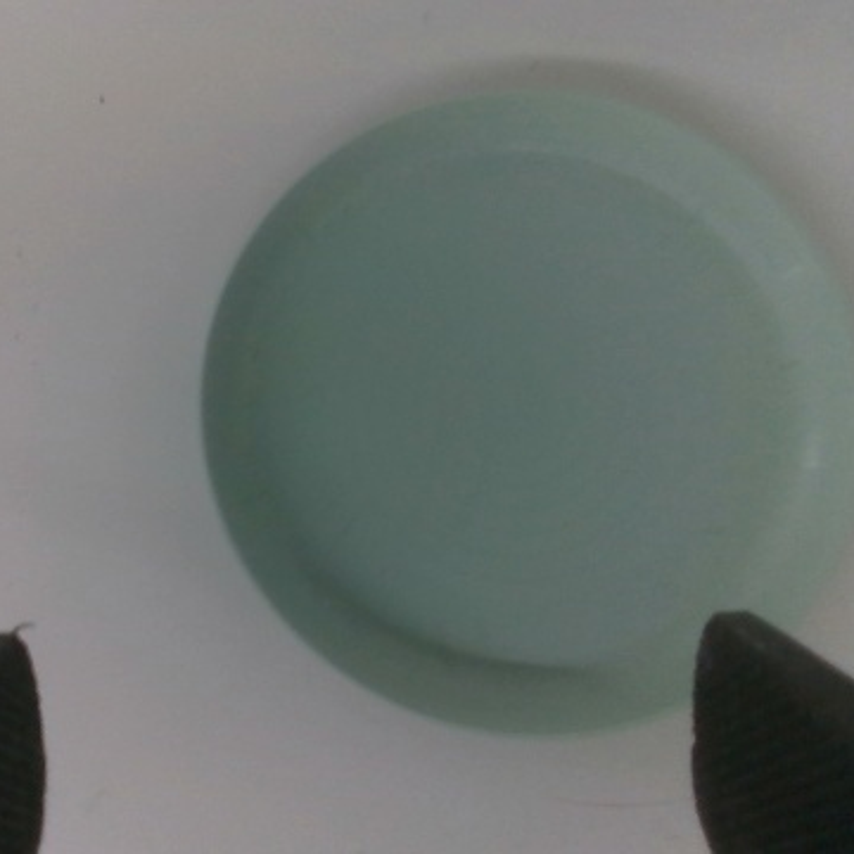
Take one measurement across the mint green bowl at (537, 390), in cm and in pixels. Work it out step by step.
True span ≈ 18.7 cm
Edges: (270, 599), (791, 218)
Span in the image = sqrt((791 - 270)^2 + (599 - 218)^2) = 645 px
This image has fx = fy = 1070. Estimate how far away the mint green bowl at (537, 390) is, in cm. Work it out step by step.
Depth = focal length * true span / span in the image = 1070 * 18.7 / 645 = 31.0 cm
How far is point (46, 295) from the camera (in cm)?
32.7
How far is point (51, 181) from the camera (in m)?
0.332
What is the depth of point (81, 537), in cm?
31.6
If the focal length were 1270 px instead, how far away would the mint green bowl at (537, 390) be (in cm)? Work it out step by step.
Depth = focal length * true span / span in the image = 1270 * 18.7 / 645 = 36.8 cm
